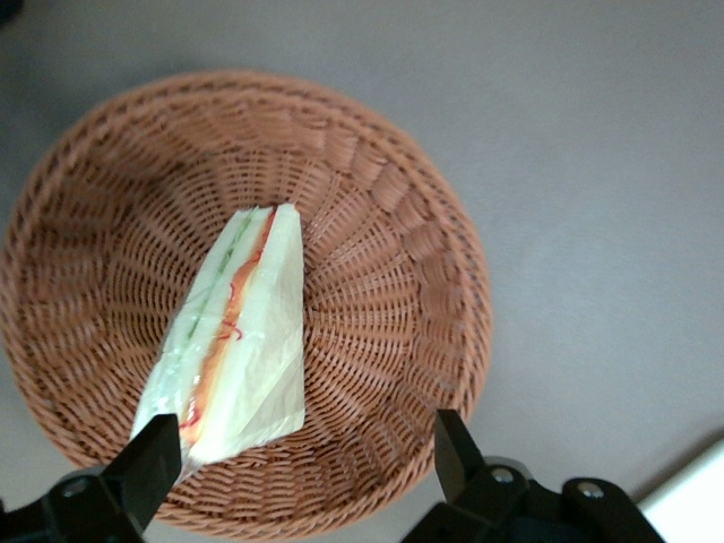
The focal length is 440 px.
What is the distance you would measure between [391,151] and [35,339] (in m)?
0.247

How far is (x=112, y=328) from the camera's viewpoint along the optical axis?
1.007 ft

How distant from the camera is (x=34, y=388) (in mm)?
270

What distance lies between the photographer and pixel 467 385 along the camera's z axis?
265mm

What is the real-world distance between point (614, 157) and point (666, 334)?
0.138 m

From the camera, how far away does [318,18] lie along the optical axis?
0.906 ft

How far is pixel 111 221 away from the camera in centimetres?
28.6

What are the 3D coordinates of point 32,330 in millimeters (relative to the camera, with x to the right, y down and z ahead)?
(-206, 33, 269)

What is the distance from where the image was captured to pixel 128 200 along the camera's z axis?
0.932ft

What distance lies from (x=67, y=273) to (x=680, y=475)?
1.555 ft

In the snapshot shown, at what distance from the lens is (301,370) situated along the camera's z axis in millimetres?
253

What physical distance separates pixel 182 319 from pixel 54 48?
7.94 inches

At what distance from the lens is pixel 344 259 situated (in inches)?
11.44

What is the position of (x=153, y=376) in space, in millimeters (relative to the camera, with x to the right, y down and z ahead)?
(-106, 49, 218)

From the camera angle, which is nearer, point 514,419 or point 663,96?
point 663,96

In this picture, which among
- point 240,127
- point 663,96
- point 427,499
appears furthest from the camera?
point 427,499

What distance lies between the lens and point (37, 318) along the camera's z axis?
0.889 ft

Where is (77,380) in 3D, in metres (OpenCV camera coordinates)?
(-0.192, 0.069, 0.290)

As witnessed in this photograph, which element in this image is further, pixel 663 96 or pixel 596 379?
pixel 596 379

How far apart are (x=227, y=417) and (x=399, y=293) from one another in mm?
141

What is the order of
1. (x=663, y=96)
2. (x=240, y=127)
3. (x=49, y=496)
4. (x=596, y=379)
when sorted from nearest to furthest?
1. (x=49, y=496)
2. (x=240, y=127)
3. (x=663, y=96)
4. (x=596, y=379)

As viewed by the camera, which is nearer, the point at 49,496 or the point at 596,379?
the point at 49,496
